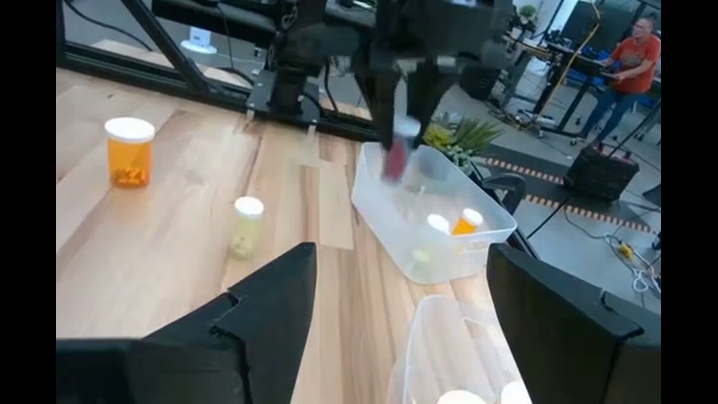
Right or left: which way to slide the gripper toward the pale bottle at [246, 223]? left
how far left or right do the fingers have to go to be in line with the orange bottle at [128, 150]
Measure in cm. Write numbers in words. left: twenty-six centimetres
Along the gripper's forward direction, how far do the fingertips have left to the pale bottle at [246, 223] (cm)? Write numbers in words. twenty-three centimetres
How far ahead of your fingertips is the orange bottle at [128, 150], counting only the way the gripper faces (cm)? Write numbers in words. twenty-nine centimetres
